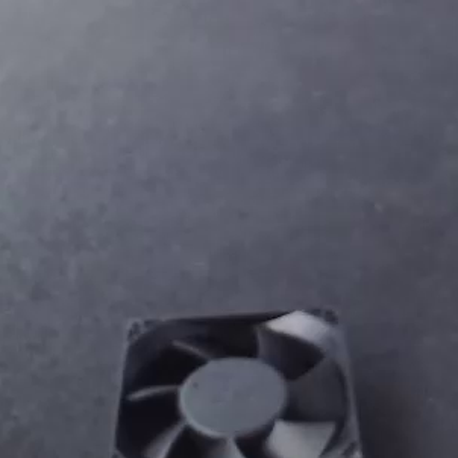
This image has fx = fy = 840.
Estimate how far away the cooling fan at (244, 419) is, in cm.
32.0
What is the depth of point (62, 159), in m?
0.55
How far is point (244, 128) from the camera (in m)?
0.57
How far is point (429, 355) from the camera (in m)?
0.36
